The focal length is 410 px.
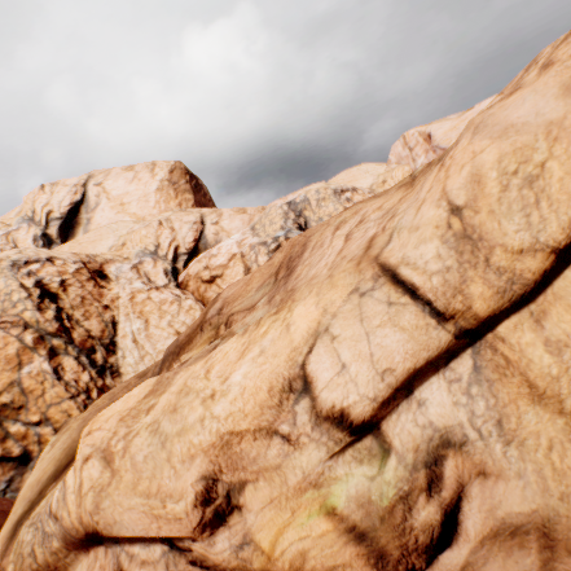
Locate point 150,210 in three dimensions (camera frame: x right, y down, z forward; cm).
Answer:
(-2192, -1224, 6861)

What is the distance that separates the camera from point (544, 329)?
5.98 m

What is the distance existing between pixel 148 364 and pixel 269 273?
2744cm

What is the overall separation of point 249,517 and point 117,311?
106 ft

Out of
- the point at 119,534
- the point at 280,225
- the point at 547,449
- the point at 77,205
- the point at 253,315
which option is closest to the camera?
the point at 547,449

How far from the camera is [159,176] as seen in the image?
232ft

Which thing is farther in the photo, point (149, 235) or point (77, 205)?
point (77, 205)

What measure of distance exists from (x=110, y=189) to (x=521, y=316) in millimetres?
75653

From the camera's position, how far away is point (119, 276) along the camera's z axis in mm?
38752

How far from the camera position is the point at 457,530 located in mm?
5904

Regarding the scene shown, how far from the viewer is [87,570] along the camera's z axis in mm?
8358

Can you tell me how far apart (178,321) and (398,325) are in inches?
1308

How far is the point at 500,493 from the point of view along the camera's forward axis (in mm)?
6052

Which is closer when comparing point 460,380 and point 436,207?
point 460,380

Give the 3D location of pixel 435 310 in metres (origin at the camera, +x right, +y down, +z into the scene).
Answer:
(2.35, 0.39, 6.39)

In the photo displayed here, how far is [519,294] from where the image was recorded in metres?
6.13

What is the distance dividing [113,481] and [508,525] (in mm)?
5957

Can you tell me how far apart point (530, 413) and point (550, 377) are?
0.61 m

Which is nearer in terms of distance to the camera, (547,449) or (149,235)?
(547,449)

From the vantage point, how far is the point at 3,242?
2738 inches

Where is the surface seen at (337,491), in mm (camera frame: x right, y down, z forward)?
(814, 3210, 6395)

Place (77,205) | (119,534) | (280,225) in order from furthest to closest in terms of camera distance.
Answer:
(77,205), (280,225), (119,534)

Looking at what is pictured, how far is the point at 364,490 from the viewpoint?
616cm
